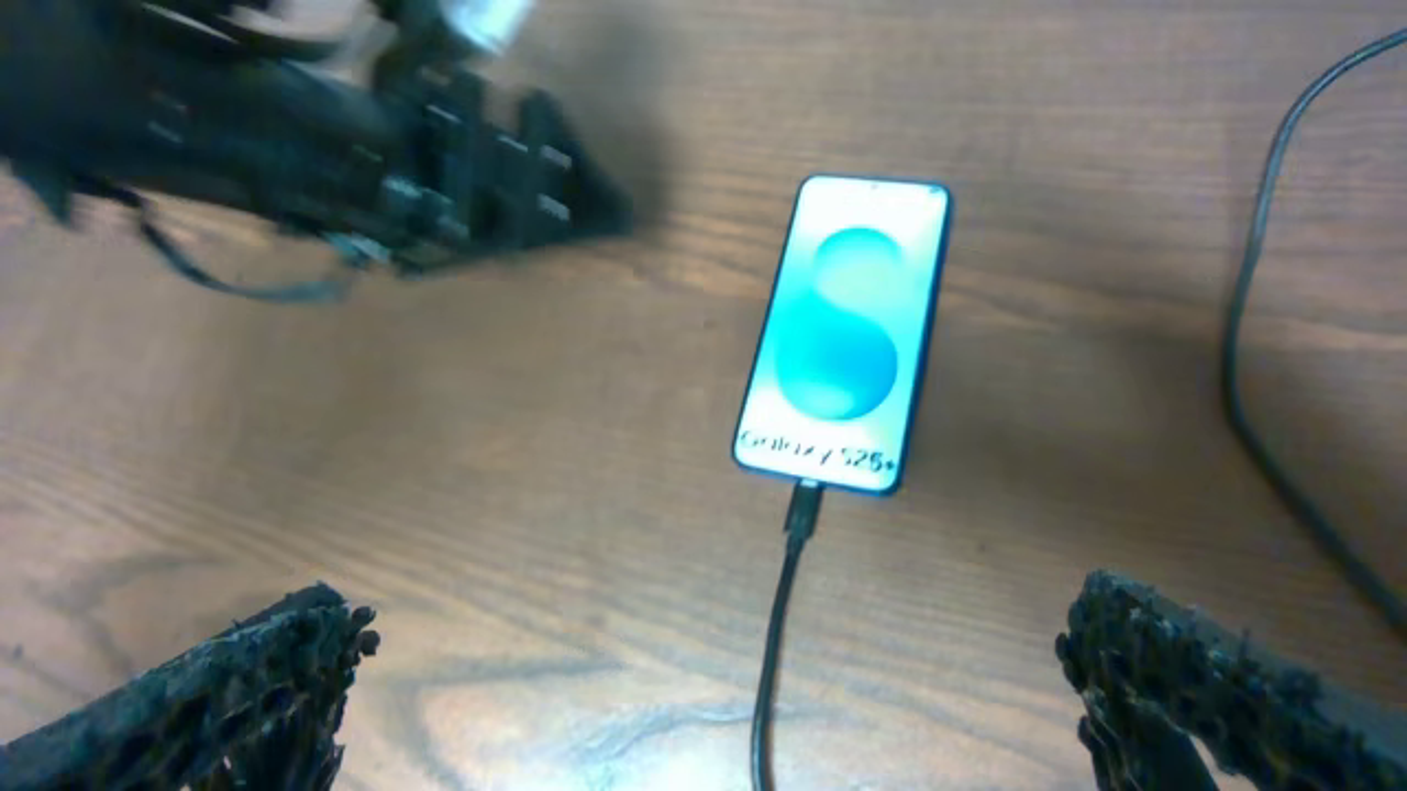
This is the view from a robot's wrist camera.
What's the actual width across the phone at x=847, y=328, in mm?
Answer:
74 millimeters
